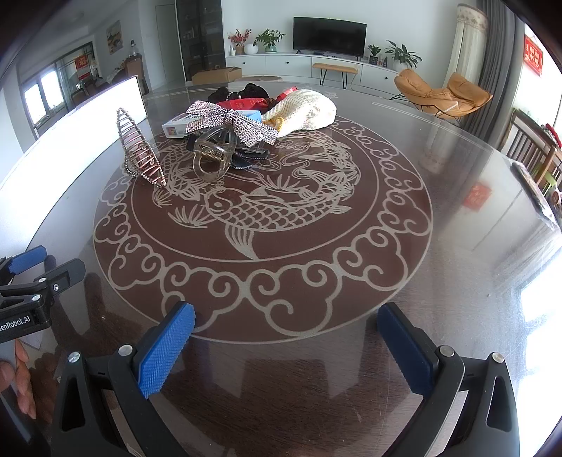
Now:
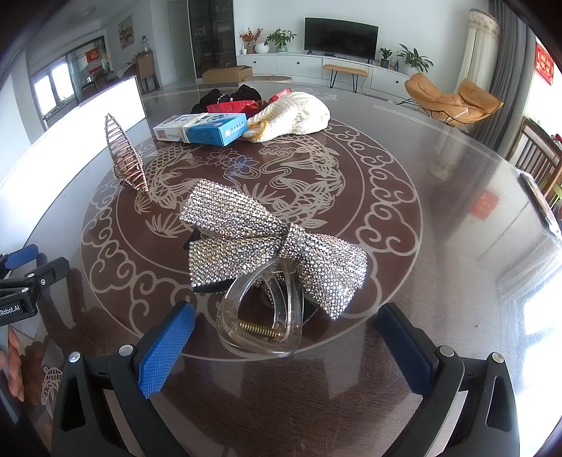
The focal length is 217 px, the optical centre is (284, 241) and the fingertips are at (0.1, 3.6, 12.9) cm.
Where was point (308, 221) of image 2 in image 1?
[334, 207]
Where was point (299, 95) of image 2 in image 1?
[308, 93]
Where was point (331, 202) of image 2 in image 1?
[352, 190]
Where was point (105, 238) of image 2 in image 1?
[123, 233]
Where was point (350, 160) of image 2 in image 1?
[361, 152]
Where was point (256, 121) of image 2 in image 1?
[268, 117]
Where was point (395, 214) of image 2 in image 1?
[408, 200]
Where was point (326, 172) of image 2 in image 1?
[342, 164]
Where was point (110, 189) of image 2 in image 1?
[120, 186]
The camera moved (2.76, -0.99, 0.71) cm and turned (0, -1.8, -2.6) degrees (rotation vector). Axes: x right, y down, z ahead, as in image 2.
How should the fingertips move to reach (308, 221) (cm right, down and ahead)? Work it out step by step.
Same point in image 1: (334, 207)
Lens distortion: small
Without the rotation = (334, 207) rotated by (0, 1.8, 2.6) degrees = (343, 209)
Shift in x = 343 − 308 = 35 px
Pixels from centre = 343 − 284 = 59 px
Depth = (focal length × move right − pixels from centre × move ahead) ÷ shift = (217 × 2.76 − 59 × 0.71) ÷ 35 = (598.92 − 41.89) ÷ 35 = 557.03 ÷ 35 = 15.9 cm
Right of the camera = (x − centre x) × depth ÷ focal length = (308 − 284) × 15.9 ÷ 217 = 1.8 cm
Down from the camera = (y − centre y) × depth ÷ focal length = (221 − 241) × 15.9 ÷ 217 = -1.5 cm
From the fingertips = (right, down, depth) − fingertips = (1.8, -1.5, 15.9) − (0.1, 3.6, 12.9) = (1.7, -5.1, 3.0) cm
Between the fingers? no
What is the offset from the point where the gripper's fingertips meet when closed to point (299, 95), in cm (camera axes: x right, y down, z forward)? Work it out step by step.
Same point in image 1: (308, 93)
Lens distortion: too large to triangulate
Depth ≈ 20.9 cm
Right of the camera ≈ 1.8 cm
Down from the camera ≈ -16.8 cm
From the fingertips = (right, down, depth) − fingertips = (1.8, -16.8, 20.9) − (0.1, 3.6, 12.9) = (1.7, -20.4, 8.0) cm
Between the fingers? no
